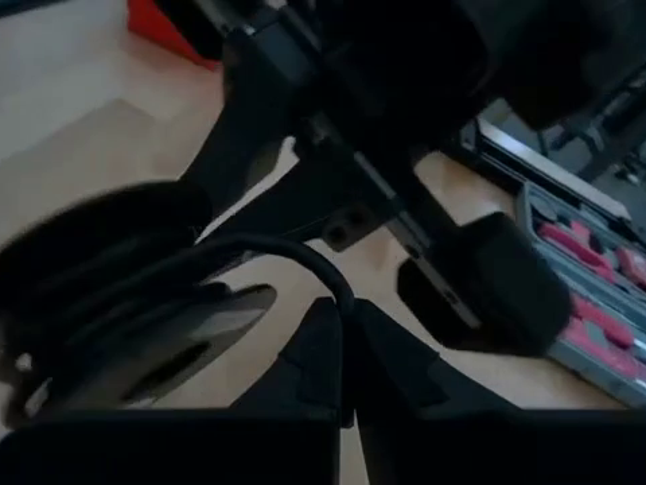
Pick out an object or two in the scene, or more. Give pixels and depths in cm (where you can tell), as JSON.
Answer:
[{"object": "spool", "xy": [100, 297], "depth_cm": 10.1}, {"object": "cord", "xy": [334, 286]}]

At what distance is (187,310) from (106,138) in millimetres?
254

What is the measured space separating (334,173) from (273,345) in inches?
6.27

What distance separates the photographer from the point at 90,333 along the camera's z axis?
0.324ft

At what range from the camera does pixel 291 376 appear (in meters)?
0.067

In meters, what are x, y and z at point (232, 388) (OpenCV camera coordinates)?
(-0.049, 0.079, 0.235)

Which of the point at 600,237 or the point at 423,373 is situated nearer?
the point at 423,373

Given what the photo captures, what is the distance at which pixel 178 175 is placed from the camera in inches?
12.60

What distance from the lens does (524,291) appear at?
13.3 centimetres

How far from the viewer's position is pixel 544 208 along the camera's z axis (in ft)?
1.707

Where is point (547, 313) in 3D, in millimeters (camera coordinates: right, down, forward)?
(66, 21, 133)

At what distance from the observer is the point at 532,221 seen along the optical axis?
19.37 inches

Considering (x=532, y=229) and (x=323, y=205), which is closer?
(x=323, y=205)

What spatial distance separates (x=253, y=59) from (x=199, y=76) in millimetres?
326

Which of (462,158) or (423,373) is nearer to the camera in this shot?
(423,373)

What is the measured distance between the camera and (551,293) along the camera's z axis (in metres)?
0.134

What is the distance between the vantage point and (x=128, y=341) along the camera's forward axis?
0.102m

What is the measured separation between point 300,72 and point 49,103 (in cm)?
26.5
